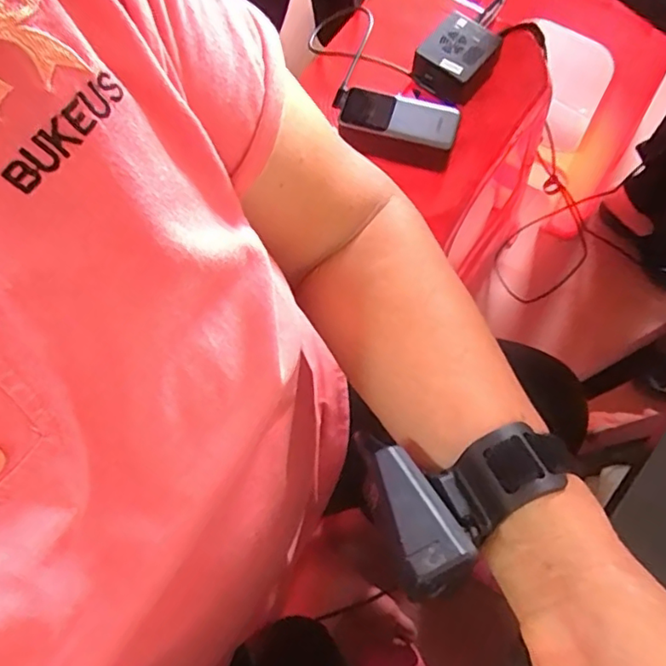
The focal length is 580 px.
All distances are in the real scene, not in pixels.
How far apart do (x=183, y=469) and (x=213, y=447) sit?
0.051ft

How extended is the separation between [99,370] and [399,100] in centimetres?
52.8

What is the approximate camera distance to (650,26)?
741mm

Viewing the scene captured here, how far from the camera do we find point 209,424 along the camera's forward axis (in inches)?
9.73

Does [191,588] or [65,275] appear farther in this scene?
[191,588]

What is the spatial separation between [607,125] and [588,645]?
34.86 inches

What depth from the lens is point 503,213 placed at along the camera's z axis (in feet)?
3.707

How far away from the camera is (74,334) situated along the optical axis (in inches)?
7.82

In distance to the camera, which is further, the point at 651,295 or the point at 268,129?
the point at 651,295

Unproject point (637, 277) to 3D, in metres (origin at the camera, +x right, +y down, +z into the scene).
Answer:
(0.558, -0.102, 1.064)

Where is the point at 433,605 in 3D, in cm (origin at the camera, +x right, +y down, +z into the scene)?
(18.8, 51.4, 109.3)

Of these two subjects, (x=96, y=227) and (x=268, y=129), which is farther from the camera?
(x=268, y=129)

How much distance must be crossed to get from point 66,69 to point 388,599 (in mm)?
902

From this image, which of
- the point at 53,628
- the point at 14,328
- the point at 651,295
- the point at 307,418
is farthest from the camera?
the point at 651,295

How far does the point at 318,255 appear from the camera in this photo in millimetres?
332

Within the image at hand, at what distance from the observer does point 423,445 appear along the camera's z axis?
11.80 inches

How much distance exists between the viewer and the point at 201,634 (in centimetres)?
34.2

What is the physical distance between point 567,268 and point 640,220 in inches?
5.85

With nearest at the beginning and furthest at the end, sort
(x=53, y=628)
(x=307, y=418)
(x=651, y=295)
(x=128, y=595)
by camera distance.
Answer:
(x=53, y=628) < (x=128, y=595) < (x=307, y=418) < (x=651, y=295)

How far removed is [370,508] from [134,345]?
144mm

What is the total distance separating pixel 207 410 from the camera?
24.5cm

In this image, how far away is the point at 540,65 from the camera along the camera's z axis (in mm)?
732

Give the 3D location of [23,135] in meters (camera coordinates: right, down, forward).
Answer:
(-0.092, -0.059, 0.173)
